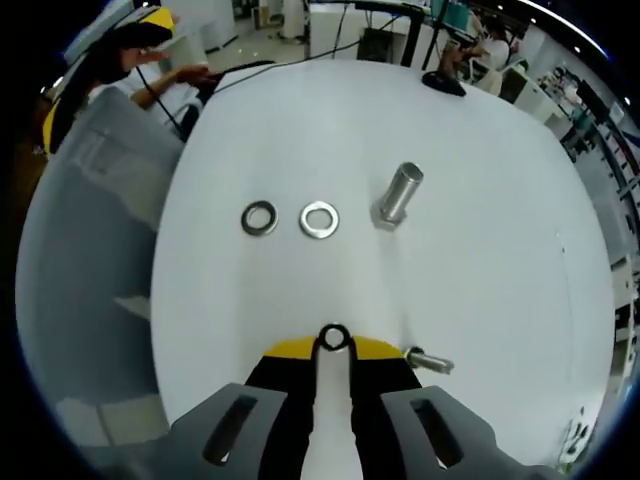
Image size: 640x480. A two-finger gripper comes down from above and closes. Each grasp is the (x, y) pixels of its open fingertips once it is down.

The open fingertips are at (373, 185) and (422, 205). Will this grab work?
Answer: Yes

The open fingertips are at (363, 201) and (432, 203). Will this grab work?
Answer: Yes

